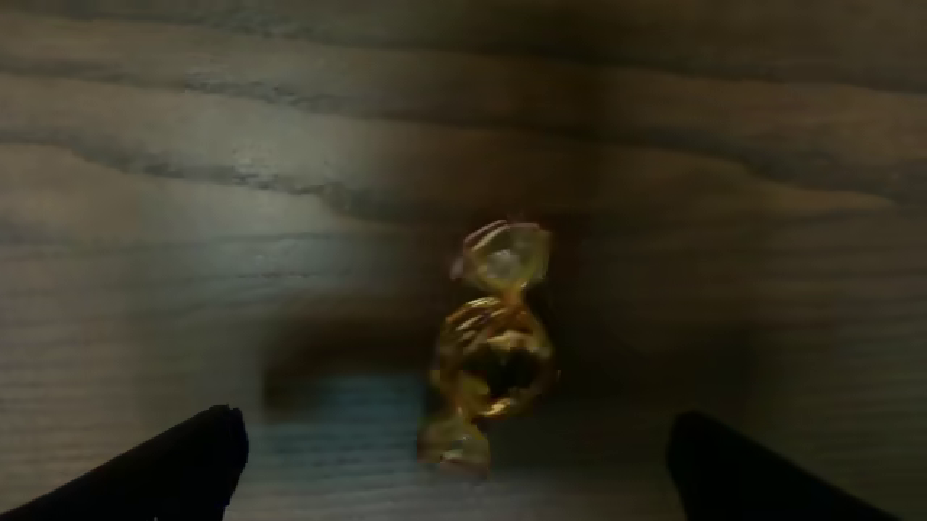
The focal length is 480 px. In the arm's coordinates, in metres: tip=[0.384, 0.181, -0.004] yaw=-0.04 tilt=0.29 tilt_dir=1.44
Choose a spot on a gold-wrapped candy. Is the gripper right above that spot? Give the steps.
Gold-wrapped candy: at (494, 369)
Where the gripper would land: (462, 410)
Error right in the picture ≈ 0.007 m
Error up in the picture ≈ 0.009 m
Picture right, in the arm's axes = (cos(yaw), sin(yaw)) = (cos(-0.04), sin(-0.04)) = (0.999, -0.040)
Picture up, in the arm's axes = (-sin(yaw), cos(yaw)) = (0.040, 0.999)
Move = error right × picture right + error up × picture up = 0.007 × (0.999, -0.040) + 0.009 × (0.040, 0.999) = (0.007, 0.009) m
New position = tip + move = (0.384, 0.181) + (0.007, 0.009) = (0.391, 0.190) m
Distance to move = √(0.007² + 0.009²) = 0.011 m
Lined up (within 0.02 m)? 0.011 < 0.02, so yes
